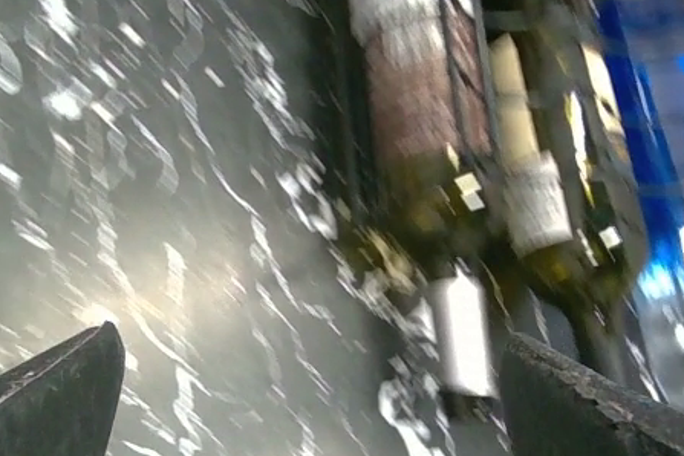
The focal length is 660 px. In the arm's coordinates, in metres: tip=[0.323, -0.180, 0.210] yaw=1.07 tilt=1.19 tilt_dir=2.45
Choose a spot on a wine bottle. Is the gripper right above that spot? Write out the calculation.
Wine bottle: at (415, 31)
Going straight down, the gripper lands at: (140, 394)
Error right in the image ≈ 0.113 m
Error up in the image ≈ 0.184 m
Image right, in the arm's axes = (cos(yaw), sin(yaw)) = (cos(1.07), sin(1.07)) = (0.480, 0.877)
Image up, in the arm's axes = (-sin(yaw), cos(yaw)) = (-0.877, 0.480)
Move = error right × image right + error up × image up = 0.113 × (0.480, 0.877) + 0.184 × (-0.877, 0.480) = (-0.107, 0.187) m
Goal = tip + move = (0.323, -0.180) + (-0.107, 0.187) = (0.216, 0.007) m
Length of the move = √((-0.107)² + 0.187²) = 0.215 m
Lined up (within 0.02 m)? 0.215 ≥ 0.02, so no
